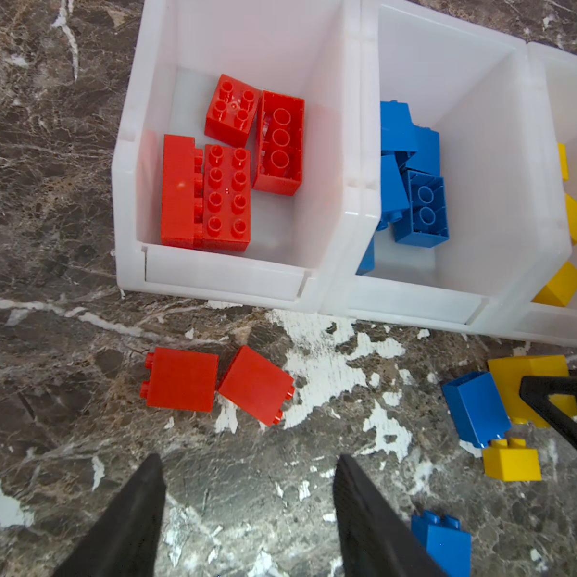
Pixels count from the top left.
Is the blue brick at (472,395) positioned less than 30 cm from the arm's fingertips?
Yep.

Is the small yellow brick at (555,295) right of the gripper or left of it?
Right.

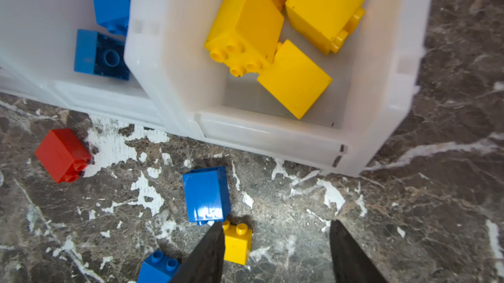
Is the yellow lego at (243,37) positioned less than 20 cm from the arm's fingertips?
Yep.

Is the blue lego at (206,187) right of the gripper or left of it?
Left.

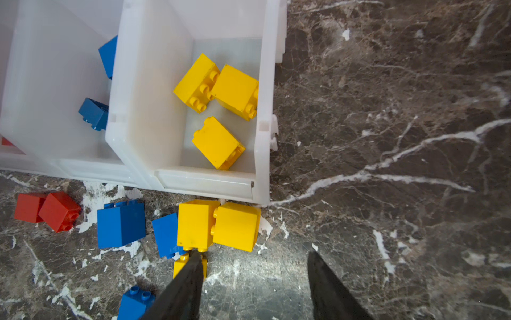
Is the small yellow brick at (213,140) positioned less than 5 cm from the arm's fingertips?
Nope.

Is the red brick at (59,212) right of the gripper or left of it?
Left.

